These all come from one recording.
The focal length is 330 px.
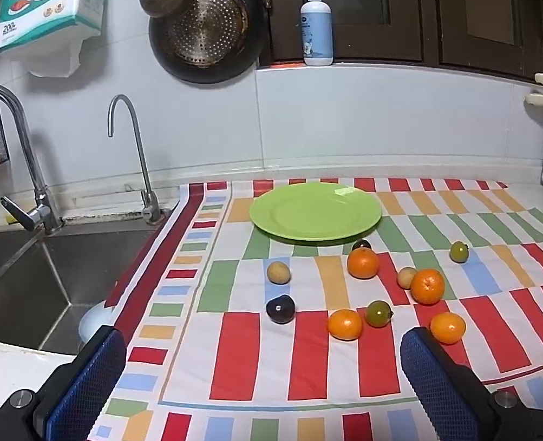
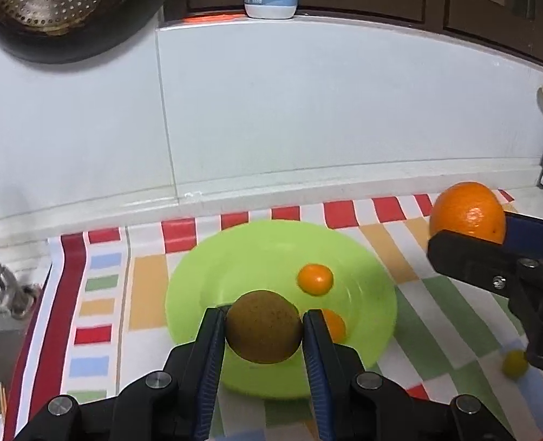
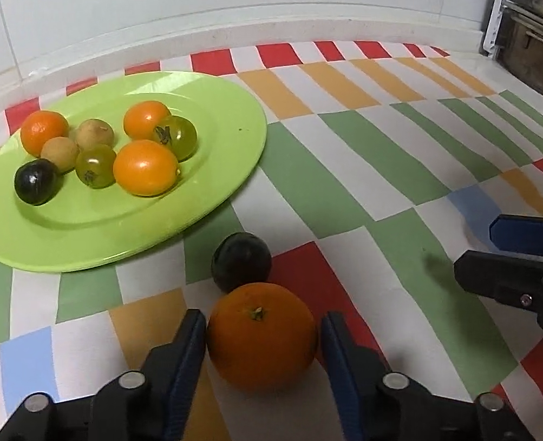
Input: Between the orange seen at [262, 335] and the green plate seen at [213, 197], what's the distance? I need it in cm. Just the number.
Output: 8.3
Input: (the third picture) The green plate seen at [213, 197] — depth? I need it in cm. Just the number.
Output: 16.4
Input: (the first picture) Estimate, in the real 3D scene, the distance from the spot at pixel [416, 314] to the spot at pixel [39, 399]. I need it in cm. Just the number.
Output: 35.3
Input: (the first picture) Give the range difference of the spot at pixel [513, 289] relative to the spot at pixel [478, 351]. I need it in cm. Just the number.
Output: 7.1
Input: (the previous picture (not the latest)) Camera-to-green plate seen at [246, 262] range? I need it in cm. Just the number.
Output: 35.2
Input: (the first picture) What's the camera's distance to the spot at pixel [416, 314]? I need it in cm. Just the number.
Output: 33.2
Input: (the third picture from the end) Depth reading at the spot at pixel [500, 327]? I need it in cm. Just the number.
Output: 28.9
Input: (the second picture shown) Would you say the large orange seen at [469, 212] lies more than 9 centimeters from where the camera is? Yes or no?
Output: Yes.
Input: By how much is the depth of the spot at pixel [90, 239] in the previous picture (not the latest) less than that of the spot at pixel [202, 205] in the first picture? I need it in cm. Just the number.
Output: 28.0
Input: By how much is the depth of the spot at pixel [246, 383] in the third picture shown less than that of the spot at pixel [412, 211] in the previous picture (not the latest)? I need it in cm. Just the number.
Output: 34.2
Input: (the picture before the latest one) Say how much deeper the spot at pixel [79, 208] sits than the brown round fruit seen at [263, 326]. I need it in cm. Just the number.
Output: 25.6
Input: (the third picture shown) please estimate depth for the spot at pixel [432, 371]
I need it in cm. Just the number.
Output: 12.1
